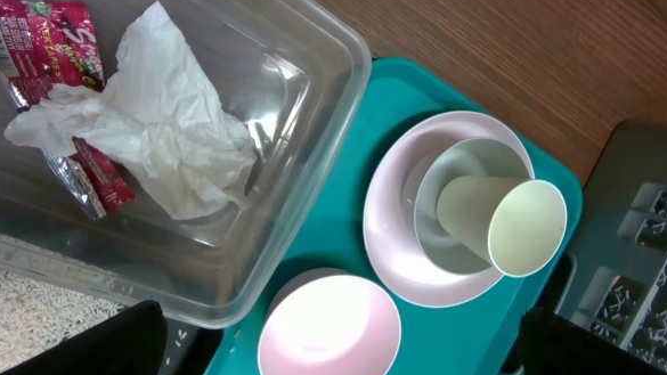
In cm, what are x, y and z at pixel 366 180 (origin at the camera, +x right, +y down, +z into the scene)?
(3.0, -0.6, 33.2)

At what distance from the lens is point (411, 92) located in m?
0.327

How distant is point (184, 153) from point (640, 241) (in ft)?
1.366

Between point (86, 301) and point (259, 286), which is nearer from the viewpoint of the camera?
point (259, 286)

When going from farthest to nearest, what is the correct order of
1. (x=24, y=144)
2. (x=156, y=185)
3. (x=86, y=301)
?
(x=86, y=301)
(x=156, y=185)
(x=24, y=144)

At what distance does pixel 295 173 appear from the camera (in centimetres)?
29.5

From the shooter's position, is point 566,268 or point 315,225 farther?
point 566,268

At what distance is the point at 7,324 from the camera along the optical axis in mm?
267

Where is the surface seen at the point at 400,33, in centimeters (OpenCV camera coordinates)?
(5.8, -13.3, 31.9)

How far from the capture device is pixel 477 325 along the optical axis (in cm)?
40.1

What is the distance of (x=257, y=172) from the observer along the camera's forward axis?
0.993ft

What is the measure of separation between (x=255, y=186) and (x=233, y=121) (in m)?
0.057

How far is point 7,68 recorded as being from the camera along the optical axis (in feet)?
0.698

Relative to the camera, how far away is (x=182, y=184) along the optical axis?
0.832 ft

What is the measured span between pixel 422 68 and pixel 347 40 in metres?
0.127

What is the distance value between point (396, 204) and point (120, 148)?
0.719ft

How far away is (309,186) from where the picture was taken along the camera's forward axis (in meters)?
0.214

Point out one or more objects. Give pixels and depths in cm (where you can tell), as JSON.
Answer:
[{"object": "small white bowl", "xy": [330, 337], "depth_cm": 33.9}, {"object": "pink plate", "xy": [395, 246], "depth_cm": 34.3}, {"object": "white tissue", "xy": [161, 132], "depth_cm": 24.6}, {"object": "clear tub", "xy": [286, 179]}, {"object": "red wrapper", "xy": [48, 30], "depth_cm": 22.9}, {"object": "pale cup", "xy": [507, 217], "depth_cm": 27.1}]
